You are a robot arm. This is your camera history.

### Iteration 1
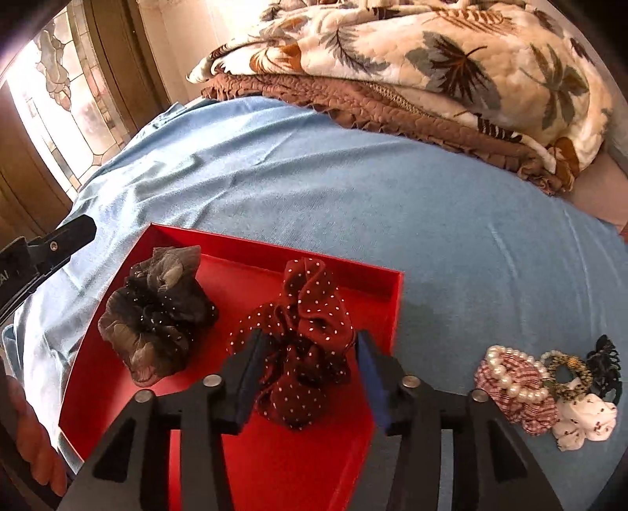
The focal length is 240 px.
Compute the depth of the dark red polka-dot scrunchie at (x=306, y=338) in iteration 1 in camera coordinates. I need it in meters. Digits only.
0.121


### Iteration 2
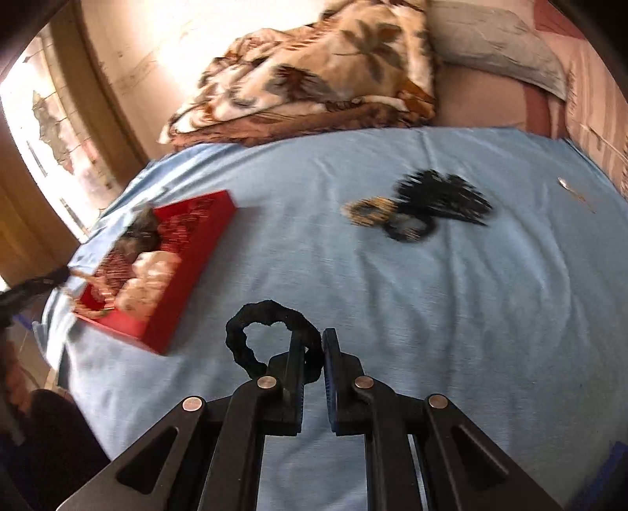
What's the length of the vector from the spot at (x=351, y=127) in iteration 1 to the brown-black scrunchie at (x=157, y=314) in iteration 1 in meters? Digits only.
0.372

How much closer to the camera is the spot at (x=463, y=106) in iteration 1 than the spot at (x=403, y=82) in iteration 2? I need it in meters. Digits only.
0.132


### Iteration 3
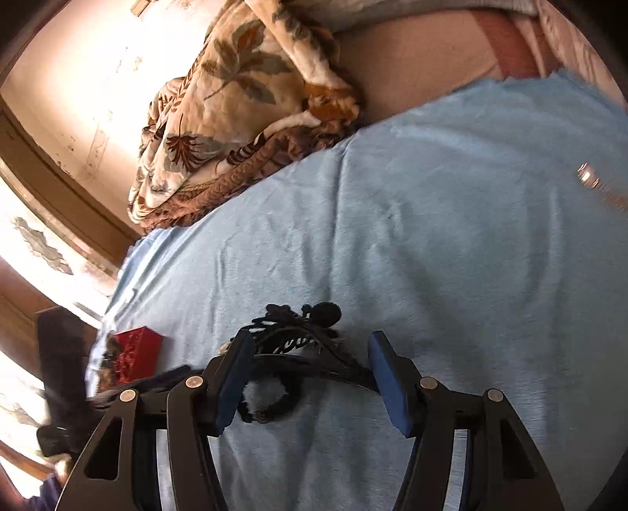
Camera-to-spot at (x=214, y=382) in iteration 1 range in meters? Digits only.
0.072


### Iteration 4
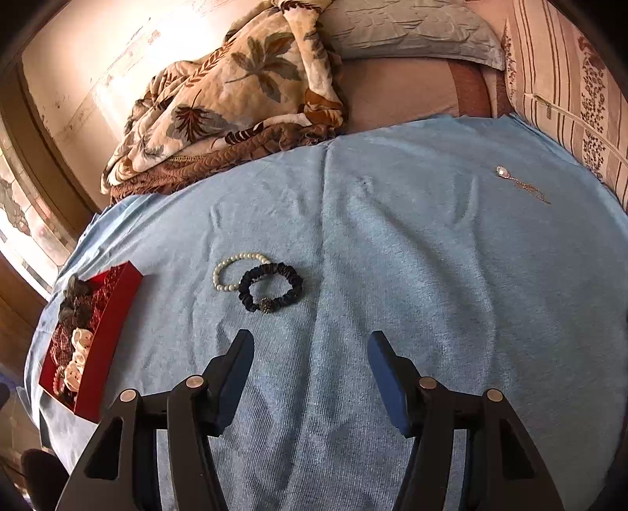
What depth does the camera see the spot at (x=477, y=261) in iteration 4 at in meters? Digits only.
0.163

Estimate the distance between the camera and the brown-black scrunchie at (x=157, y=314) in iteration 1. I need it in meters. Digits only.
0.138

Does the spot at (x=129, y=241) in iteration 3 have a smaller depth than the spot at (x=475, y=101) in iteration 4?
Nope

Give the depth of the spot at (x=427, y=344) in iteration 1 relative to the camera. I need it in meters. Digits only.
0.156

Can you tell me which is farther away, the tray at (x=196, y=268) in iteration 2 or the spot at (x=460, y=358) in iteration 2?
tray at (x=196, y=268) in iteration 2

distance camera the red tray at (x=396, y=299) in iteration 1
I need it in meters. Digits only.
0.141

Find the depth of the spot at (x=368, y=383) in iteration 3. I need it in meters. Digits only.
0.121

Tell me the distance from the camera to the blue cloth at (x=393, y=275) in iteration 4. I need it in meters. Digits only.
0.185

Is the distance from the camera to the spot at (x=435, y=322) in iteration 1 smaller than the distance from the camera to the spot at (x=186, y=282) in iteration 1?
Nope

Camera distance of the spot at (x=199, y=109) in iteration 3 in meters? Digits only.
0.294

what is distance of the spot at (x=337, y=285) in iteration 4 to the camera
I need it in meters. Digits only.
0.197

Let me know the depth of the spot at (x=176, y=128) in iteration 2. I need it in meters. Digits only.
0.616

